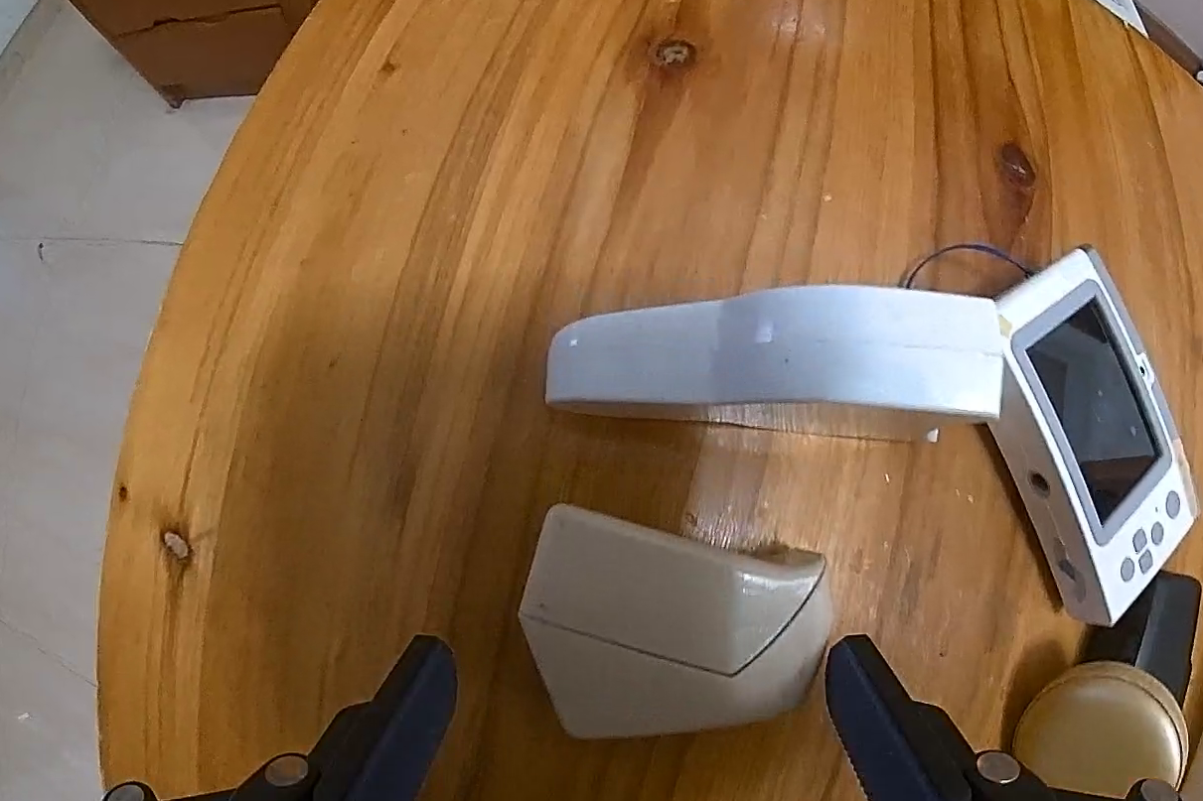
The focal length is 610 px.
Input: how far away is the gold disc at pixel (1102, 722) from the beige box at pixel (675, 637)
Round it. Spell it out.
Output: Eleven centimetres
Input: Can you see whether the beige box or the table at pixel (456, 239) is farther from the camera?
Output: The table
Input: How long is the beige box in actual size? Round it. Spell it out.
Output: Six centimetres
